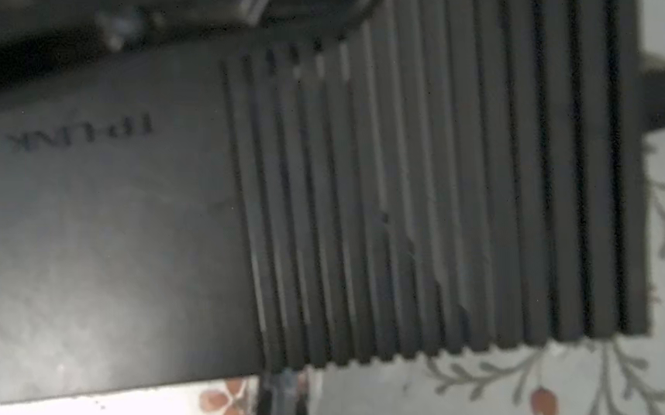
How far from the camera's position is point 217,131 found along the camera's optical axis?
6.2 centimetres

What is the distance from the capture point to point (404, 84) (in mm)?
66

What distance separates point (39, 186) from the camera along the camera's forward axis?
0.058m

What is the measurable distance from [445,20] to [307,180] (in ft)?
0.080

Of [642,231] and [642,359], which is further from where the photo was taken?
[642,359]

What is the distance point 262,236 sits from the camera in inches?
2.52

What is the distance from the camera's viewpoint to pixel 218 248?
0.207 ft

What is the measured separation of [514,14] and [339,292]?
3.8 cm

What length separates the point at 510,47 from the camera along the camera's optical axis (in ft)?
0.221

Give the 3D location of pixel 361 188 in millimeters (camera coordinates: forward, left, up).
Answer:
(67, -3, 2)

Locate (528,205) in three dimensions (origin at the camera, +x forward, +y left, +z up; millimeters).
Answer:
(69, -24, 0)

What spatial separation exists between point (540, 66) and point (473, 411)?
61mm

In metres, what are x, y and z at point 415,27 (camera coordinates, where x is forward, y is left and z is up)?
(0.066, -0.009, 0.020)

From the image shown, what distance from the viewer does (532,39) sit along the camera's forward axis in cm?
6.7

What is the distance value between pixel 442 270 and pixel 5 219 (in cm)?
5.4

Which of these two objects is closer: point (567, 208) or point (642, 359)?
point (567, 208)

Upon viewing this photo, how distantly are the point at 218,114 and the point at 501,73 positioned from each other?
3.4 centimetres

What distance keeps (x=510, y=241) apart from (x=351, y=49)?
30 millimetres

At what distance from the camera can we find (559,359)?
0.100m

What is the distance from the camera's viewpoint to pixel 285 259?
2.57 inches
